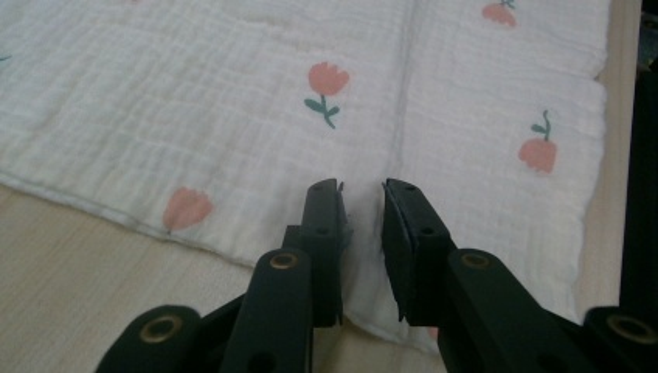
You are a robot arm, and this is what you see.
**Question:** What distance is the point at column 540, row 131 from the camera at (cm)? Leave out the unit.
**Answer:** 13.2

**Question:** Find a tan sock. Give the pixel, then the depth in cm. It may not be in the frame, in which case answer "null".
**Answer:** null

